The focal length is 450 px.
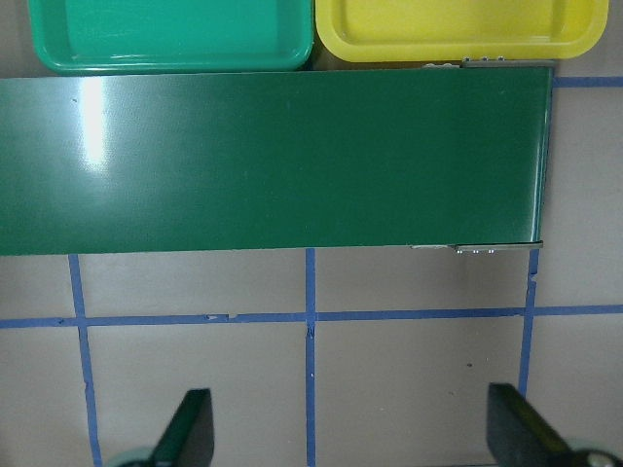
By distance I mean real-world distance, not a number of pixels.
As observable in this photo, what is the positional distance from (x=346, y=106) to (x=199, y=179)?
0.140 metres

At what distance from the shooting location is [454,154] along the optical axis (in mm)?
389

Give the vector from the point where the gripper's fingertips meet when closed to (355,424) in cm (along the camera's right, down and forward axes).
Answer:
(3.7, 16.2, 36.0)

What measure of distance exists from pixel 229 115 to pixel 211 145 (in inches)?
1.16

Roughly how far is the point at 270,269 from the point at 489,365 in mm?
269

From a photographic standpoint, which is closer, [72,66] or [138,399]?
[72,66]

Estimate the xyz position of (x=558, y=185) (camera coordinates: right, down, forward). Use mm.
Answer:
(253, -50, 468)

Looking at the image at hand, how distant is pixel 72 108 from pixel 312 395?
1.230 feet

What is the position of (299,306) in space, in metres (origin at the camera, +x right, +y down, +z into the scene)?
(-0.015, 0.079, 0.489)

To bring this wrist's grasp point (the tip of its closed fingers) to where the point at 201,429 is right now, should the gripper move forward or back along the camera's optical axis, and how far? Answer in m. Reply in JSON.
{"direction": "back", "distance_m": 0.027}

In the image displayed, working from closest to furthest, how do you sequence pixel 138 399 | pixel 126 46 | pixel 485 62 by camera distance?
pixel 485 62 → pixel 126 46 → pixel 138 399

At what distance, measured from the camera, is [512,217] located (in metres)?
0.399

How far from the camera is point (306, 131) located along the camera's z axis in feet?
1.258

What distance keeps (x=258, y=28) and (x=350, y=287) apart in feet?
0.900

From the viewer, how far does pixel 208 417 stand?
0.142 m

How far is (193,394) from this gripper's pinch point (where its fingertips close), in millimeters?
53

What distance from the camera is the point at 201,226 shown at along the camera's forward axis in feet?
1.299

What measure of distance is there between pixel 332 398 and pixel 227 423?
0.406ft

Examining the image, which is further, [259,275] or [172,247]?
[259,275]

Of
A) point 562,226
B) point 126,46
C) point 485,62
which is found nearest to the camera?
point 485,62

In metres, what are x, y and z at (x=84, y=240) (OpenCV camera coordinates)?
(-0.201, 0.006, 0.396)

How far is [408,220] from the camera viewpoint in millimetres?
397

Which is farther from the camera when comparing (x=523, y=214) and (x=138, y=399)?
(x=138, y=399)

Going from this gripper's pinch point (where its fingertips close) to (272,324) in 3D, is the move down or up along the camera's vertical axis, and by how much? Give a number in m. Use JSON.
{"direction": "down", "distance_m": 0.041}

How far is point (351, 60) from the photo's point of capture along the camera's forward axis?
40.9 cm

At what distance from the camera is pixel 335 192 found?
0.393 meters

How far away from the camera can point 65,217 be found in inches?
15.45
